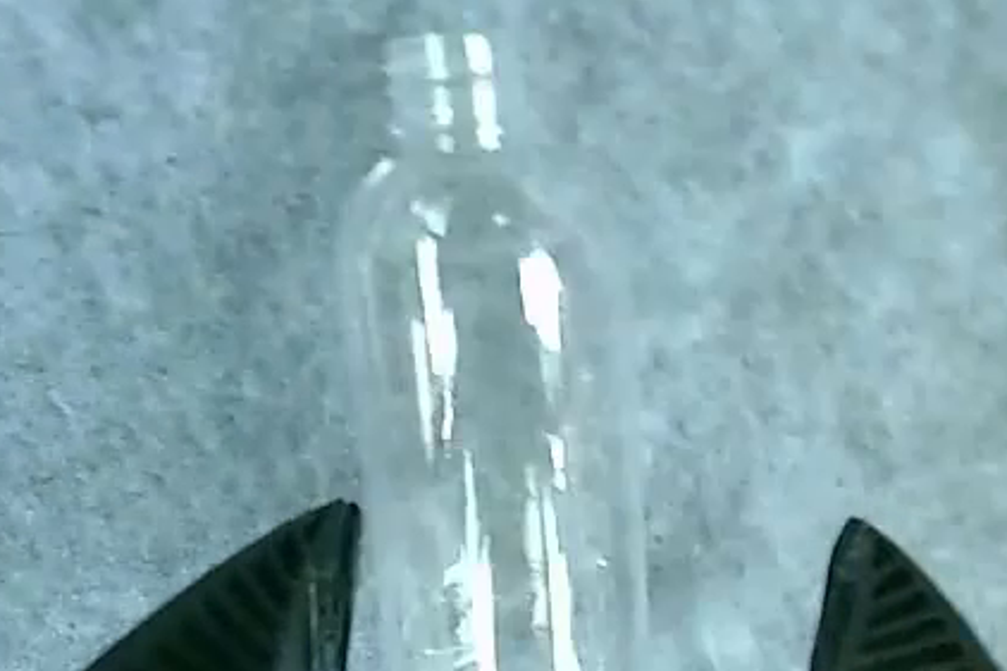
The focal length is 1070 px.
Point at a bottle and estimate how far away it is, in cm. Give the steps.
Position in the image: (490, 383)
Edge pixels: (359, 438), (630, 415)
Apparent size = sqrt((630 - 359)**2 + (438 - 415)**2) = 272 px
True size ~ 4.7 cm
Distance = focal length * true size / apparent size = 1070 * 4.7 / 272 = 18.5 cm
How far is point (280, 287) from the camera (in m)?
0.175
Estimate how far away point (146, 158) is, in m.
0.168
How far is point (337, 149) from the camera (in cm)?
16.7
